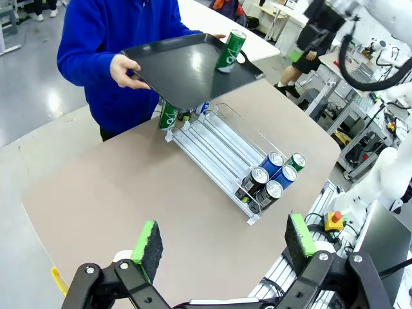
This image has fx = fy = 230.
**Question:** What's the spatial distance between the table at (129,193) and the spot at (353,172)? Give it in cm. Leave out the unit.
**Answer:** 242.6

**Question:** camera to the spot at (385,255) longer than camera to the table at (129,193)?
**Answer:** Yes

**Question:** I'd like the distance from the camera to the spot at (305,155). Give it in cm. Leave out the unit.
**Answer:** 91.0

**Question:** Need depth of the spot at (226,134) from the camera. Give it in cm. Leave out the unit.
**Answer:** 82.3

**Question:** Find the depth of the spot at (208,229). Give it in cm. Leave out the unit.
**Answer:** 60.7

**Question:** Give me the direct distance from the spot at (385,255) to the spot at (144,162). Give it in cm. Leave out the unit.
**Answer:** 114.7

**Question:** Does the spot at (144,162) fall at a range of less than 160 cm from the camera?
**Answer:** Yes

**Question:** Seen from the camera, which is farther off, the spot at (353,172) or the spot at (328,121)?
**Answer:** spot at (328,121)

